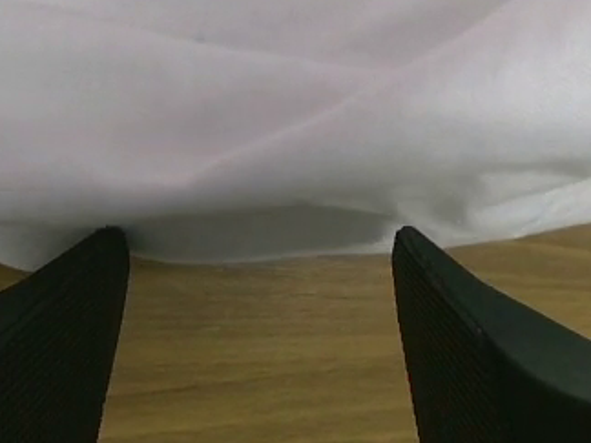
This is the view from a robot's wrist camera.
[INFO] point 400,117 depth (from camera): 11.6 cm
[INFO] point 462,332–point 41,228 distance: 8.7 cm
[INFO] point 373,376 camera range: 19.9 cm
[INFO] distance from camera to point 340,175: 12.8 cm
